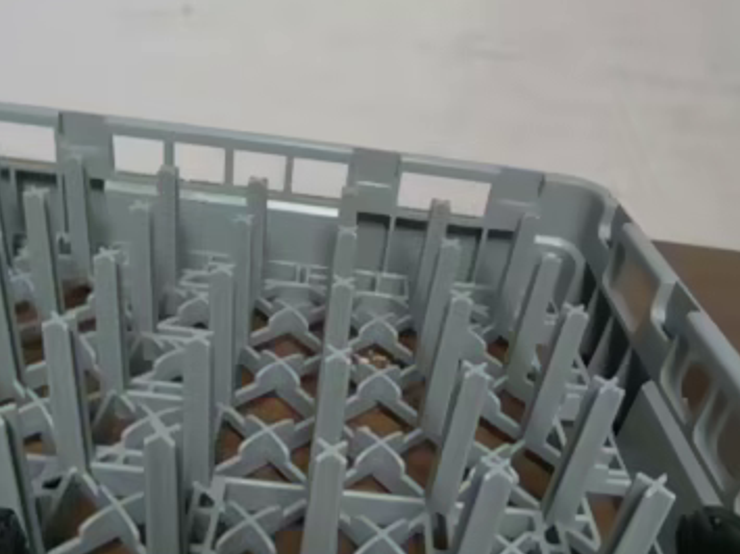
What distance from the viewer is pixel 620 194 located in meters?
0.62

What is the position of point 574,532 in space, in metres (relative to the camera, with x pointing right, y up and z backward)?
(0.089, -0.112, -0.294)

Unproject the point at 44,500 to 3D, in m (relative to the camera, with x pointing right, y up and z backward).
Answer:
(-0.134, -0.092, -0.269)

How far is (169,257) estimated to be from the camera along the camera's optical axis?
42.6cm

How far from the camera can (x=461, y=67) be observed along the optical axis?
0.57m

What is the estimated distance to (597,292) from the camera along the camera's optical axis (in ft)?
1.33

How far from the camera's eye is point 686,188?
61.9 cm

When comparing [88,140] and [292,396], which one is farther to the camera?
[88,140]

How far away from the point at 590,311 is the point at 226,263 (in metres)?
0.23

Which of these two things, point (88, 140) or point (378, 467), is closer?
point (378, 467)

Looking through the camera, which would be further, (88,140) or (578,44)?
(578,44)

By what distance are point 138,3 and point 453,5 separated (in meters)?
0.25

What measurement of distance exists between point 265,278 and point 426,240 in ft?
0.36

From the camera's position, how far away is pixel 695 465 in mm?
283

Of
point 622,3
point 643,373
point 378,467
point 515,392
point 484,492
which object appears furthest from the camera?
point 622,3

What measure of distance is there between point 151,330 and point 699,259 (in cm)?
48.2

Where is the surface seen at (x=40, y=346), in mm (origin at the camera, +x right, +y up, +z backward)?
(-181, -38, -363)

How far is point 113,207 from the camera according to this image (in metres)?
0.45

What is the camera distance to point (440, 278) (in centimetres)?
36.0

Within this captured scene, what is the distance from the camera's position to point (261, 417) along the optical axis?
341mm

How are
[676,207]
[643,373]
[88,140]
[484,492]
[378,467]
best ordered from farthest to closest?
[676,207] > [88,140] > [643,373] > [378,467] > [484,492]

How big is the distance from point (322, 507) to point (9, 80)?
514 millimetres

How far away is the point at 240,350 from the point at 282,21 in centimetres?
30.0
